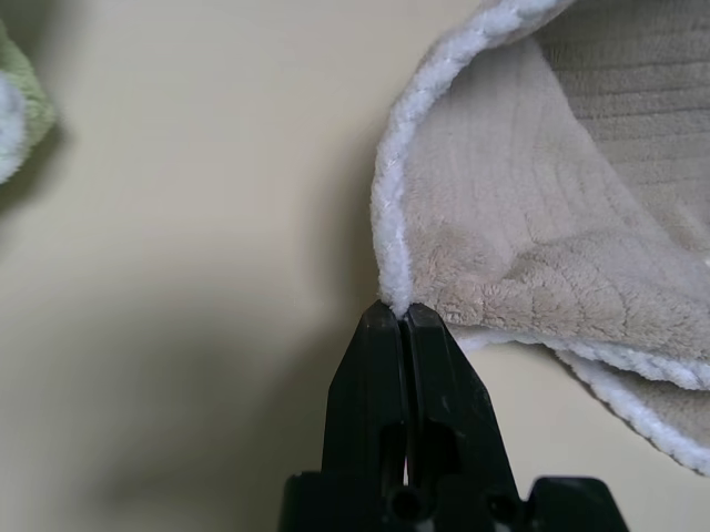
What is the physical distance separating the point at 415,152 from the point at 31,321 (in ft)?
0.397

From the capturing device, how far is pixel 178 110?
0.170 m

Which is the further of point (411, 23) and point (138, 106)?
point (411, 23)

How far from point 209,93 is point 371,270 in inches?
3.94

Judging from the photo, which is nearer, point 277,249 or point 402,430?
point 402,430

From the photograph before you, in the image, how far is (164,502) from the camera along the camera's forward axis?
0.361 feet

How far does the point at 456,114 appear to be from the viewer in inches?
5.78

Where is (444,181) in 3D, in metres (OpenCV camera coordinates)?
(0.029, -0.030, 0.142)

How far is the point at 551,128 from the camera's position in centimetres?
16.6

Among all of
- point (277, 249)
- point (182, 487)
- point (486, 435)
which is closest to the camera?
point (486, 435)

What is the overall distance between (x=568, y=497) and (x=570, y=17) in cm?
15.9

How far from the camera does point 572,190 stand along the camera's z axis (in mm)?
165

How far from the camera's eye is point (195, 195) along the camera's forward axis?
15.5 cm

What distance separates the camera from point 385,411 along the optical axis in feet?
0.262

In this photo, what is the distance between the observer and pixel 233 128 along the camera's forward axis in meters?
0.174

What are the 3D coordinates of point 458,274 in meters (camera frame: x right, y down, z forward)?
(0.031, 0.000, 0.132)

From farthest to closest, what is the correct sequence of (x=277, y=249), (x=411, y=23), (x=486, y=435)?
(x=411, y=23) → (x=277, y=249) → (x=486, y=435)

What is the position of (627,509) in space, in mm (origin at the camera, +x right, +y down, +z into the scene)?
(94, 81, 150)

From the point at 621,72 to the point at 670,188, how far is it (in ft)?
0.177

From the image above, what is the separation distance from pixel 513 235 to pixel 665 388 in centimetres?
7.8

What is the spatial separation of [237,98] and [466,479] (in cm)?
17.1

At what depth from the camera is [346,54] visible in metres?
0.219
